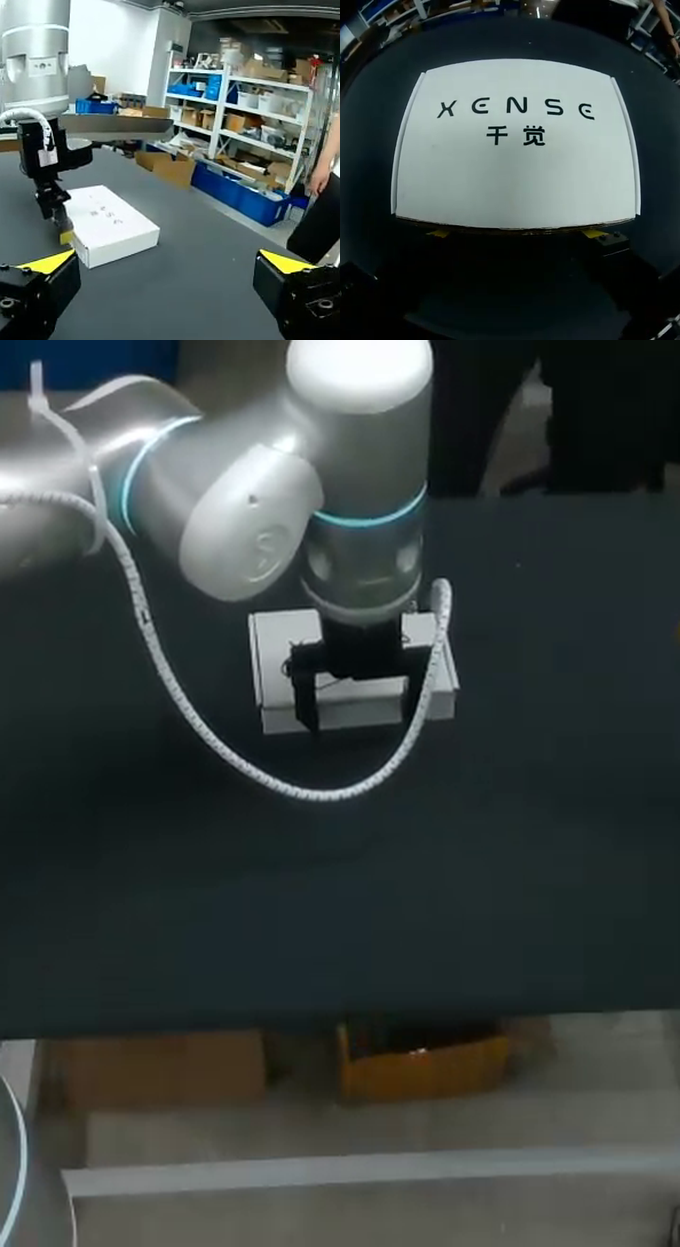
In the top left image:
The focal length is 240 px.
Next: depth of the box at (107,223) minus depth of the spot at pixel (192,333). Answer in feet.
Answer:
0.5 feet
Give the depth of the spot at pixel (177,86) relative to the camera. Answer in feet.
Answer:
12.2 feet
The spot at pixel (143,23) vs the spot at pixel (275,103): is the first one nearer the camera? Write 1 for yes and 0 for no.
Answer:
0
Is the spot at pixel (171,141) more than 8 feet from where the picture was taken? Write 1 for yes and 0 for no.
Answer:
1
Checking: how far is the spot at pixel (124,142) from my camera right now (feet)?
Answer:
10.3 feet
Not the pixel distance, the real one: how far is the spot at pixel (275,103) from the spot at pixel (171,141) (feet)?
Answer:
6.0 feet
